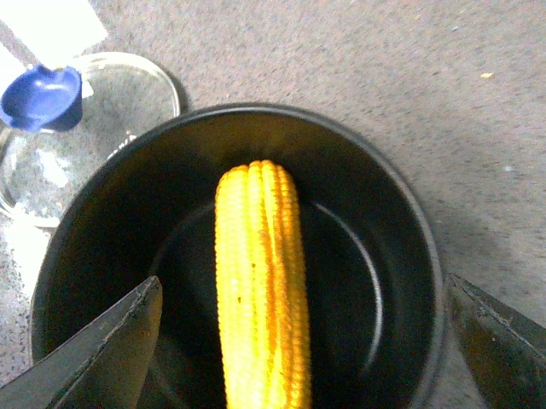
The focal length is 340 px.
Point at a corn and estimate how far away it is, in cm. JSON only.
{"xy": [260, 266], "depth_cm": 17.5}
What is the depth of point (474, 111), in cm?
26.4
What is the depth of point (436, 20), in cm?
31.1
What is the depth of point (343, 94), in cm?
28.2
